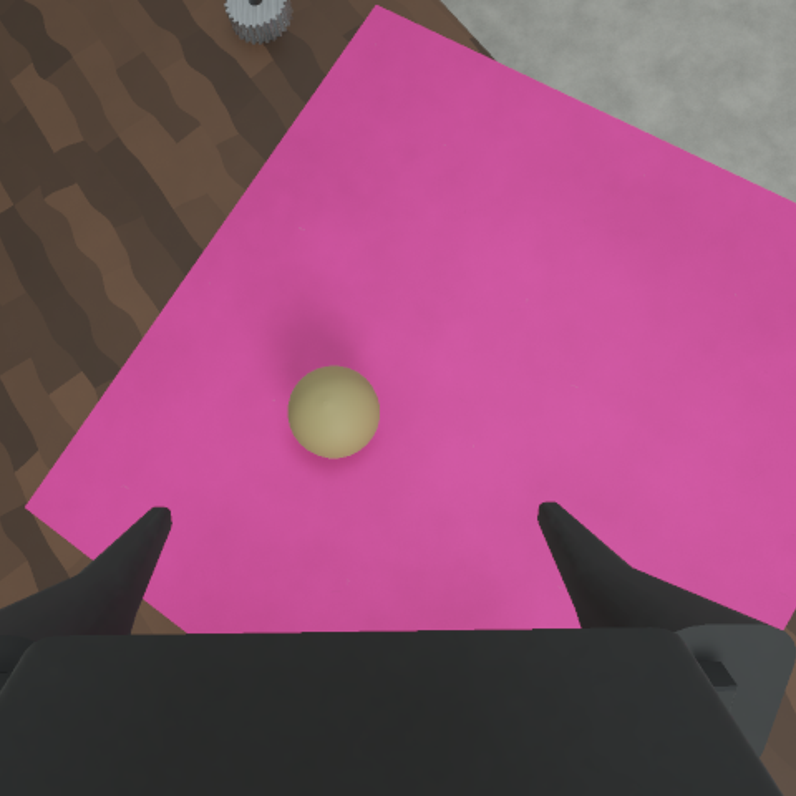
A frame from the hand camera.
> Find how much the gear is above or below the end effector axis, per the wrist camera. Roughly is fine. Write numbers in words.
up: fifteen centimetres
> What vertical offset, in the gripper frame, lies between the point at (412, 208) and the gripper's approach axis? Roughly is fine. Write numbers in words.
up: five centimetres
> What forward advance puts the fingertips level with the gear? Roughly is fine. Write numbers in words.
twenty-six centimetres
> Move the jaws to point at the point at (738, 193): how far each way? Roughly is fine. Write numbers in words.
right: nineteen centimetres, up: six centimetres
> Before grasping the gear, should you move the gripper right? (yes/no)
no
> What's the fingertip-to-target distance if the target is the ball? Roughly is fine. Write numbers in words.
eleven centimetres
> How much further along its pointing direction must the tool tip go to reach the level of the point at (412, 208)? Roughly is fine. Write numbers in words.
twenty centimetres
